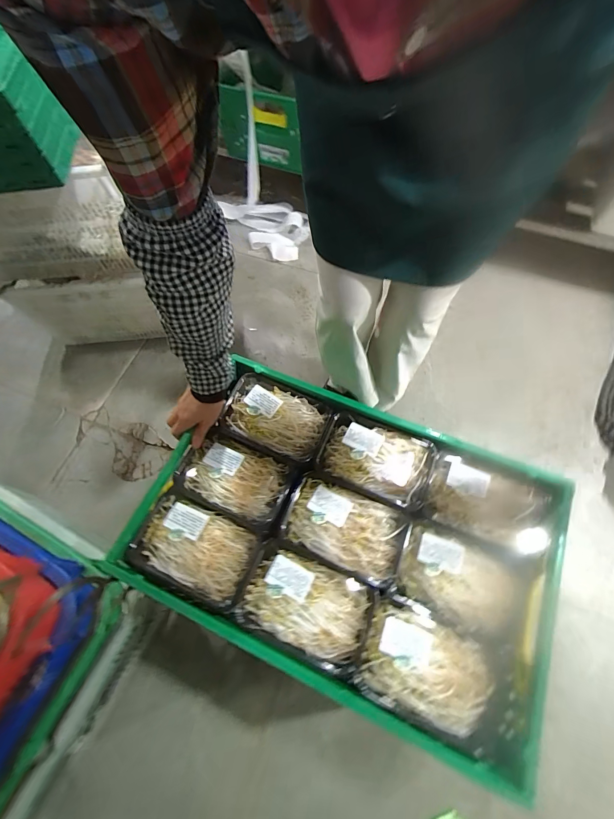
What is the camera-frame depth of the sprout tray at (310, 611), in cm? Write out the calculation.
Edge pixels: (249, 579), (364, 637)
True size across the view ≈ 18.4 cm
Size in pixels = √((364 - 249)² + (637 - 579)²) = 129 px
Focal length ≈ 350 px
Distance from the camera = focal length · true size / size in pixels = 350 · 18.4 / 129 = 49.9 cm
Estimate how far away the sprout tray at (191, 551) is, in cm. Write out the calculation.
Edge pixels: (142, 525), (244, 577)
True size across the view ≈ 17.6 cm
Size in pixels = √((244 - 142)² + (577 - 525)²) = 114 px
Distance from the camera = focal length · true size / size in pixels = 350 · 17.6 / 114 = 54.0 cm
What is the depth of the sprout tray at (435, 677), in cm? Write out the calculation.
Edge pixels: (366, 636), (511, 721)
True size across the view ≈ 22.1 cm
Size in pixels = √((511 - 366)² + (721 - 636)²) = 168 px
Distance from the camera = focal length · true size / size in pixels = 350 · 22.1 / 168 = 46.0 cm
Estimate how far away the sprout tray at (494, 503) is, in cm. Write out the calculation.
Edge pixels: (427, 487), (549, 534)
True size across the view ≈ 20.3 cm
Size in pixels = √((549 - 427)² + (534 - 487)²) = 131 px
Distance from the camera = focal length · true size / size in pixels = 350 · 20.3 / 131 = 54.2 cm
